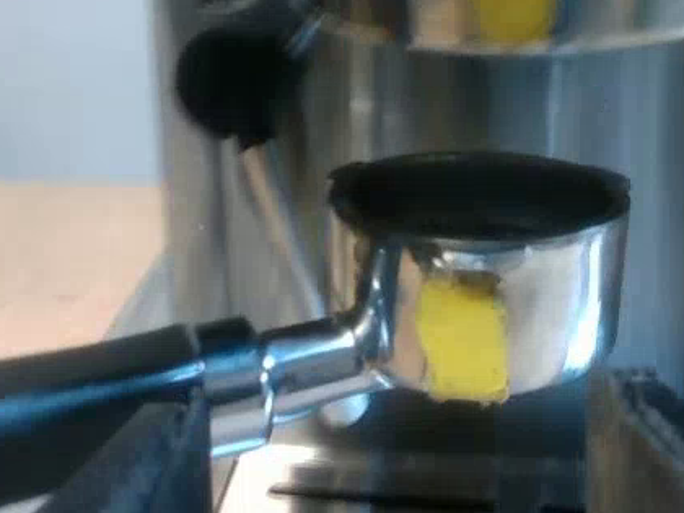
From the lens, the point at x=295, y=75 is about 257 mm away.
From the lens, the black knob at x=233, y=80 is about 248 mm away.
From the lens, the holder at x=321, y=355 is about 200 mm away.
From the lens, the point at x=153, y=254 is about 559 mm away.
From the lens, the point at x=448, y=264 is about 182 mm away.
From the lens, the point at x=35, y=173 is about 763 mm away.
